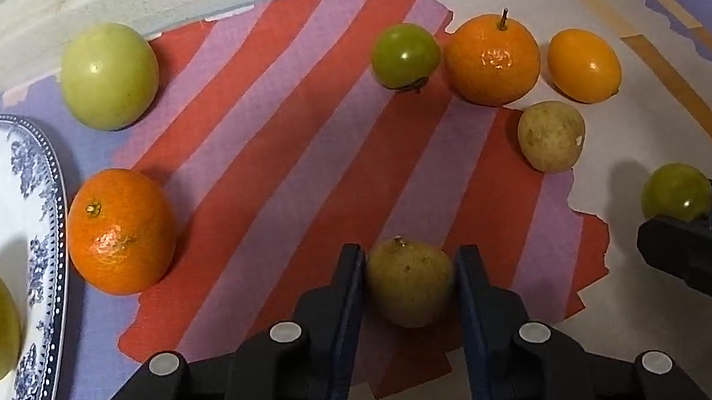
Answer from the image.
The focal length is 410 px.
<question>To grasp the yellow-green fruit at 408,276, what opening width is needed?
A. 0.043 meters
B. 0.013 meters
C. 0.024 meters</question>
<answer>C</answer>
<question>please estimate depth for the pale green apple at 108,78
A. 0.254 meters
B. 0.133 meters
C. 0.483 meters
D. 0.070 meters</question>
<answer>B</answer>
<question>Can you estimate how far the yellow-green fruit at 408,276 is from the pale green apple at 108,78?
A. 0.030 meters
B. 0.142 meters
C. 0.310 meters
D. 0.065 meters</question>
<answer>B</answer>
